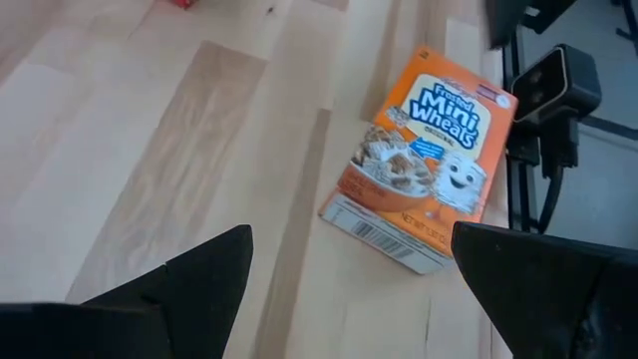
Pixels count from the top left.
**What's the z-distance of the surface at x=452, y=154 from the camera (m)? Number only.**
0.173

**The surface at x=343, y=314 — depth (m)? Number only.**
0.168

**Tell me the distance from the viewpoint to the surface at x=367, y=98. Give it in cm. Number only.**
22.9

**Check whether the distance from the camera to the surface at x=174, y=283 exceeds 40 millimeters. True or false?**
True

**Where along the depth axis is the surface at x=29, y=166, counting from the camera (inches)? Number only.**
6.6

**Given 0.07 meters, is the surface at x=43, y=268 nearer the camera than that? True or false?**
False

